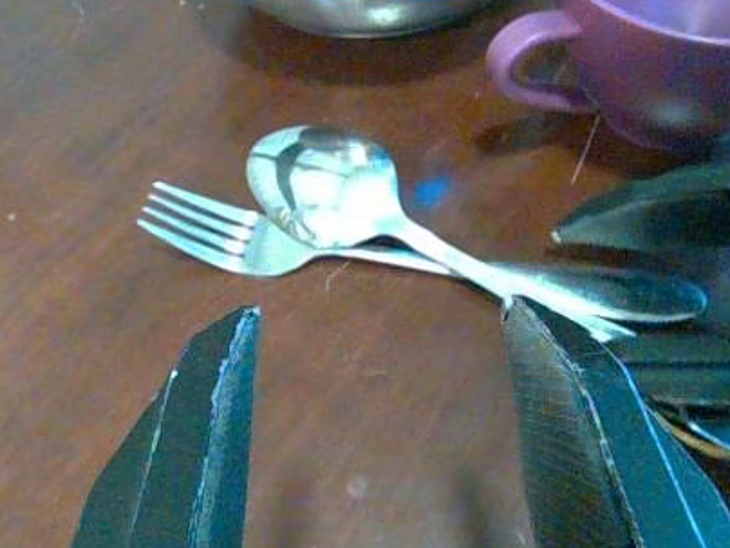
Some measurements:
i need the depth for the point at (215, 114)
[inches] 11.5 in
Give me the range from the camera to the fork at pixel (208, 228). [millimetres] 257 mm
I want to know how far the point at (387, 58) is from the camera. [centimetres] 30.5 cm
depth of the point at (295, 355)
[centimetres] 23.0 cm
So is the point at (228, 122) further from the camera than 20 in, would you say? no
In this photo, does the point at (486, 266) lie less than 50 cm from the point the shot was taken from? yes
